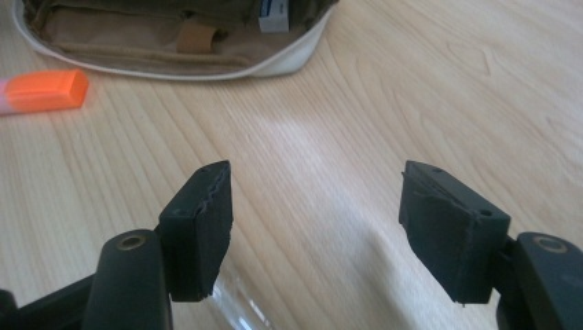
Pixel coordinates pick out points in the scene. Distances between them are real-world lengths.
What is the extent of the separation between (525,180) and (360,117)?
84 mm

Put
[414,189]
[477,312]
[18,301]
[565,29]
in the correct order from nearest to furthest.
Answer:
[414,189] → [477,312] → [18,301] → [565,29]

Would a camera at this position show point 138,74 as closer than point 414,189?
No

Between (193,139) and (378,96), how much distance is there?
10.7 centimetres

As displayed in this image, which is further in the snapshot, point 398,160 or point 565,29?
point 565,29

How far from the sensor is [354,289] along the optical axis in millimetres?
127

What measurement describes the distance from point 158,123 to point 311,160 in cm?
9.3

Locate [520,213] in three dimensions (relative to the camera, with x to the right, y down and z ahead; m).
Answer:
(0.104, 0.022, 0.134)

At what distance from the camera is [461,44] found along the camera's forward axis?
0.591ft

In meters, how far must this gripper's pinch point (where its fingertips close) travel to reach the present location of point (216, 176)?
0.039

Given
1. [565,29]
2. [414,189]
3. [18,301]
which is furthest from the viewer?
[565,29]

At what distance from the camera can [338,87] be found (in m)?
0.174

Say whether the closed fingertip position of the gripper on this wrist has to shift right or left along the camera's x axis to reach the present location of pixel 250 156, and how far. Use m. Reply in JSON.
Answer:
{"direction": "left", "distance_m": 0.030}

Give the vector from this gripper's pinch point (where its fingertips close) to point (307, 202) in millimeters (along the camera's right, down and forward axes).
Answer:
(-1, 12, 33)

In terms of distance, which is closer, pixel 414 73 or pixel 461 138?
pixel 461 138

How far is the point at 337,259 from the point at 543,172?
0.107 meters

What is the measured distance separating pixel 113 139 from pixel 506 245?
0.622ft

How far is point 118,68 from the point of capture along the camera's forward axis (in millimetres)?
187

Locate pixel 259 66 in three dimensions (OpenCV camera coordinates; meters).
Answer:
(-0.018, -0.057, 0.173)

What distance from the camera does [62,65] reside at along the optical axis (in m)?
0.207

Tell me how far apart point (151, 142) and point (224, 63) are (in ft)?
0.208

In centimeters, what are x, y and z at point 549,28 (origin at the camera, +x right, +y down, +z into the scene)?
(15.6, -8.2, 17.9)

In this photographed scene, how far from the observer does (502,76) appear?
168 millimetres

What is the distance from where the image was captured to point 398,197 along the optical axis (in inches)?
5.62

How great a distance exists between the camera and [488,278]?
71mm

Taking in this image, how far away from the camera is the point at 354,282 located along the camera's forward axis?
0.128 metres

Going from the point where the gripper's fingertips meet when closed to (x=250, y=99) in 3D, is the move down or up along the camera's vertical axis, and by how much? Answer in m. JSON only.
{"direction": "up", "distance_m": 0.045}
